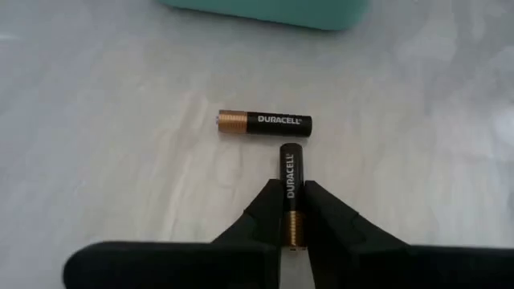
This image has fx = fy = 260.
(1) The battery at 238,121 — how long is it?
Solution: Roughly 3.6 cm
